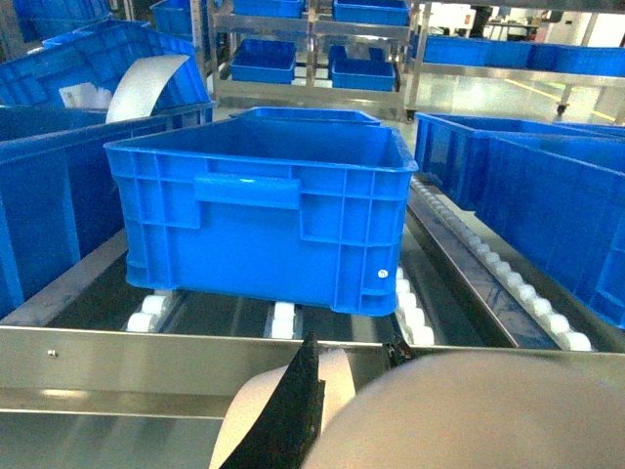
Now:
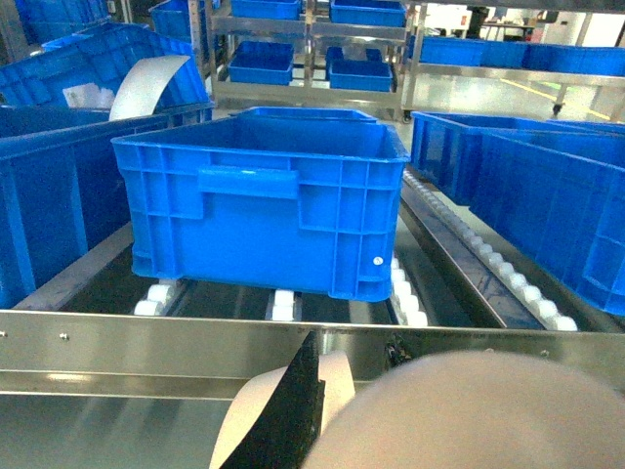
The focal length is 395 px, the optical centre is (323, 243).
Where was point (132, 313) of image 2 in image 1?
[125, 327]
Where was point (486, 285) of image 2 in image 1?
[495, 299]
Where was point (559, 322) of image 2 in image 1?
[571, 339]
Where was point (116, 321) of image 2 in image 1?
[107, 338]
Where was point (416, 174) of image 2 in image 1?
[420, 177]
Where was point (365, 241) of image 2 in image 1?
[370, 253]
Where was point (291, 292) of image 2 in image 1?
[292, 304]
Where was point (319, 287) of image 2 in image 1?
[321, 300]
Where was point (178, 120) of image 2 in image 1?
[177, 121]
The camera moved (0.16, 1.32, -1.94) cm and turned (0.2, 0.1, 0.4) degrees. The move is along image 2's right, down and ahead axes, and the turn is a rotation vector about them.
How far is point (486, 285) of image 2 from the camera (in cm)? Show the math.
Match in image 1: (495, 299)
Lens distortion: small
Corrected for the turn = (495, 299) rotated by (-0.2, -0.1, -0.4) degrees = (495, 299)
Disparity in y = 299 - 285 = 14 px
Pixels from centre = 299 - 243 = 56 px
Depth = (focal length * move down - pixels from centre * move ahead) / disparity = (395 * 1.32 - 56 * (-1.94)) / 14 = (521.4 - (-108.64)) / 14 = 630.04 / 14 = 45.0 cm
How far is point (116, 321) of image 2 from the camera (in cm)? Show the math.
Match in image 1: (107, 338)
Lens distortion: small
Corrected for the turn = (107, 338) rotated by (-0.2, -0.1, -0.4) degrees = (107, 341)
Disparity in y = 341 - 321 = 20 px
Pixels from centre = 341 - 243 = 98 px
Depth = (focal length * move down - pixels from centre * move ahead) / disparity = (395 * 1.32 - 98 * (-1.94)) / 20 = (521.4 - (-190.12)) / 20 = 711.52 / 20 = 35.6 cm
